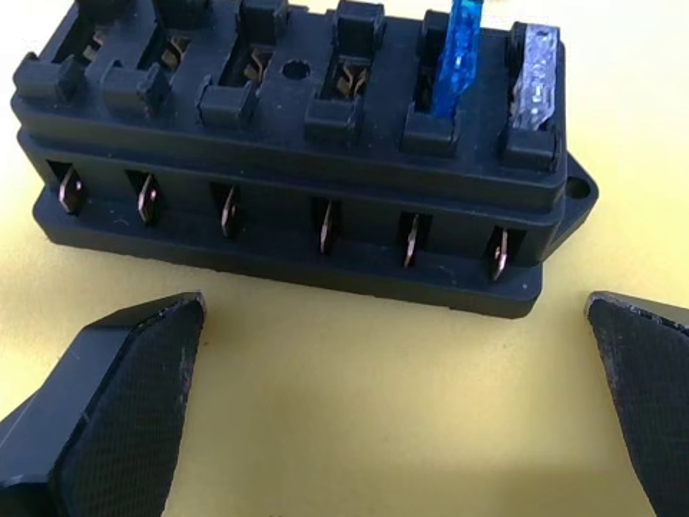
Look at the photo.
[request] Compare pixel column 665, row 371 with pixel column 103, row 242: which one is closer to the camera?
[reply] pixel column 665, row 371
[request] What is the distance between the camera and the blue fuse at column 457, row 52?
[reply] 0.086 m
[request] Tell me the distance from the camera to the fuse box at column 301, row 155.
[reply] 0.084 m
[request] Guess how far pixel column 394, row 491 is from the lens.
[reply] 0.088 m
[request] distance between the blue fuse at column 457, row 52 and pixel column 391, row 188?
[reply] 0.023 m
